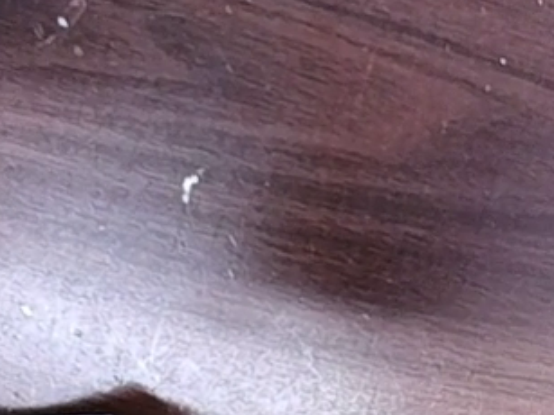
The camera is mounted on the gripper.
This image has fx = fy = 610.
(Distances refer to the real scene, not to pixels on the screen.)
pixel (309, 6)–pixel (338, 296) distance = 0.07 m
pixel (309, 6) depth from viewpoint = 0.13 m
camera-to-pixel (507, 152) distance = 0.13 m
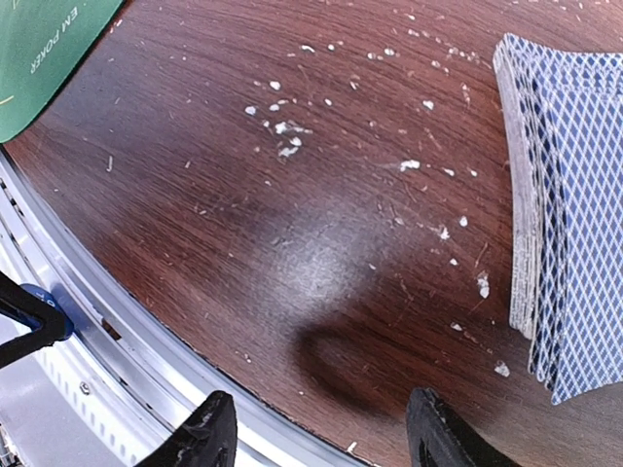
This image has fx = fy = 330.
pixel (92, 26)–pixel (179, 419) distance = 0.24 m
pixel (252, 93) depth from viewpoint = 0.12 m
camera-to-pixel (290, 86) distance = 0.11 m
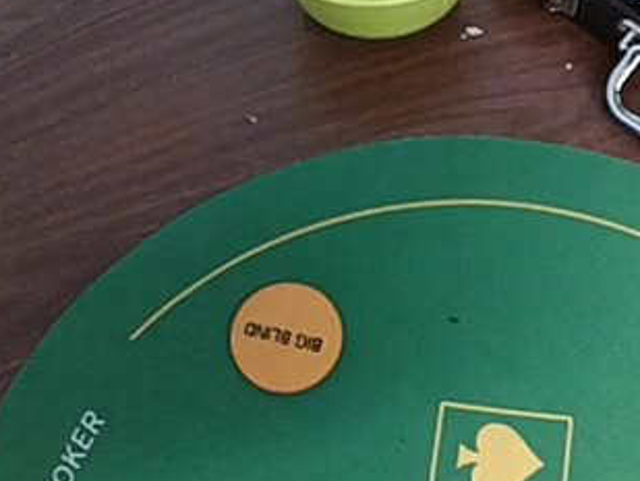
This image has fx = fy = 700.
pixel (576, 32)–pixel (52, 154) distance = 0.29 m
pixel (52, 154) depth from viewpoint = 0.36 m
camera-to-pixel (576, 32) distance = 0.35 m
